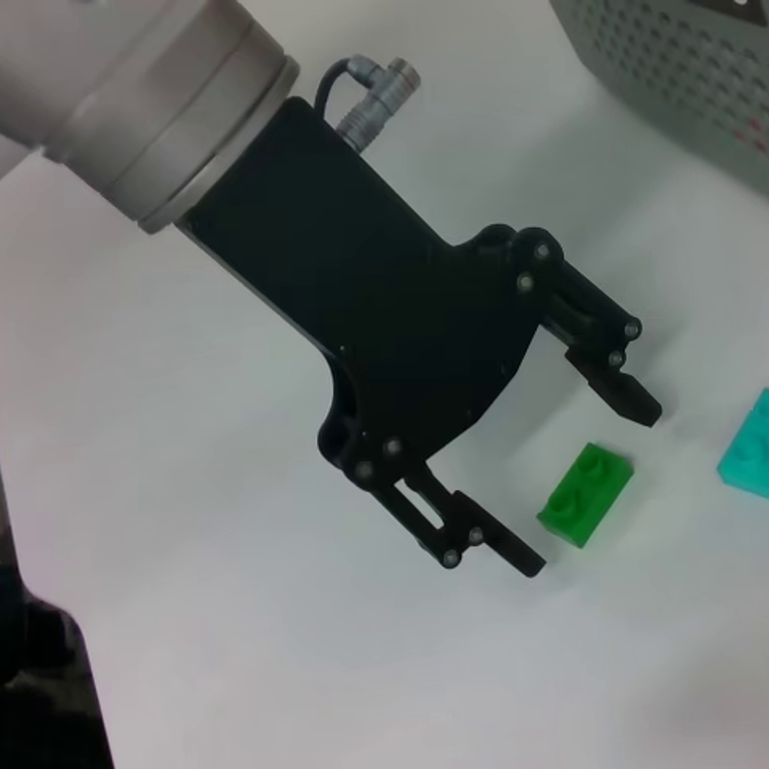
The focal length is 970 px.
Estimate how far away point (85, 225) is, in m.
0.60
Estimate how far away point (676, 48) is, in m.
0.31
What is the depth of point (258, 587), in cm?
37.1
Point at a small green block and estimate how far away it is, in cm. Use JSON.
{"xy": [587, 489], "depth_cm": 31.1}
